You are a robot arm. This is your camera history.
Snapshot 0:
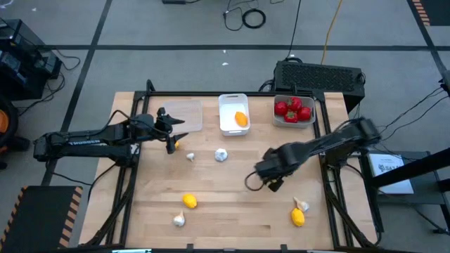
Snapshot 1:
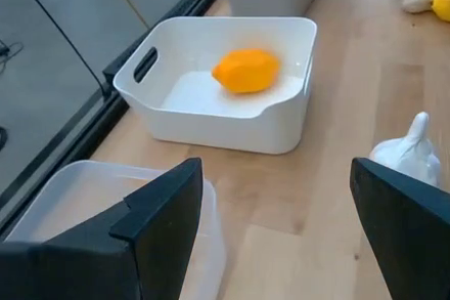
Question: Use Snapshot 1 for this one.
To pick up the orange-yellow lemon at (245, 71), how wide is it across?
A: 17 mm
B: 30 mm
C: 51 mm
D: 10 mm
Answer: C

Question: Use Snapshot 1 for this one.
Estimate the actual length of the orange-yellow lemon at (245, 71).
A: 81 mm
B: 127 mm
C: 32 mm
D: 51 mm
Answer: A

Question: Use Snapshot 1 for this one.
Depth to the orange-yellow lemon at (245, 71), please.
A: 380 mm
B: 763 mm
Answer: A

